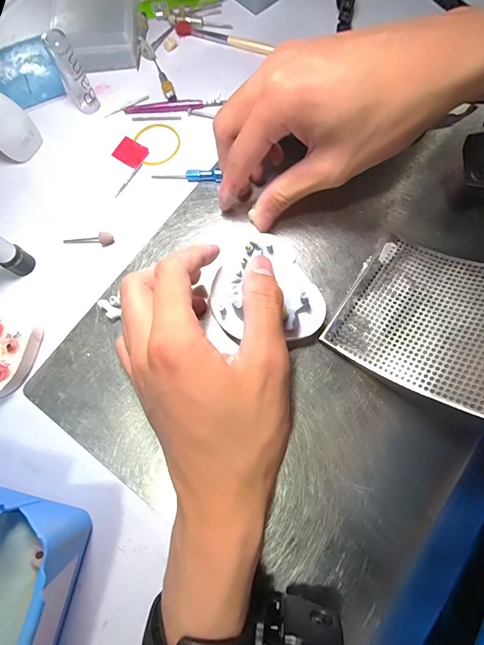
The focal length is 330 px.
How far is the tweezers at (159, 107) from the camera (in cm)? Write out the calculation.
Edges: (124, 110), (204, 104)
Actual span across the line of sight ≈ 7.1 cm
Span in the image = √((204 − 124)² + (110 − 104)²) = 80 px
Depth = focal length × actual span ÷ span in the image = 330 × 7.1 ÷ 80 = 29.3 cm
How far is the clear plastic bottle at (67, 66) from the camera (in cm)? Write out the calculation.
Edges: (49, 29), (91, 114)
Actual span across the line of sight ≈ 7.7 cm
Span in the image = √((91 − 49)² + (114 − 29)²) = 95 px
Depth = focal length × actual span ÷ span in the image = 330 × 7.7 ÷ 95 = 26.7 cm
